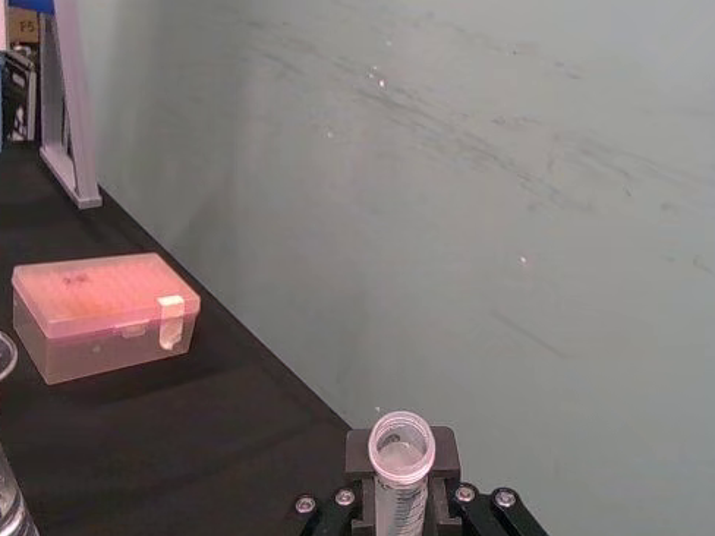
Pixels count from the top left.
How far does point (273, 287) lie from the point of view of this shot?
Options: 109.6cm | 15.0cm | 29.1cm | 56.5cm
109.6cm
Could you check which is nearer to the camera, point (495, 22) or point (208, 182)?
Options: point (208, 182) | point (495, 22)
point (495, 22)
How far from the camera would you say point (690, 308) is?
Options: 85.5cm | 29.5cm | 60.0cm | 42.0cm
60.0cm
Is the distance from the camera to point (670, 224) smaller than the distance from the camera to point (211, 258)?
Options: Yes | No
Yes
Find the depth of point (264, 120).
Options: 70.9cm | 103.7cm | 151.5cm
103.7cm
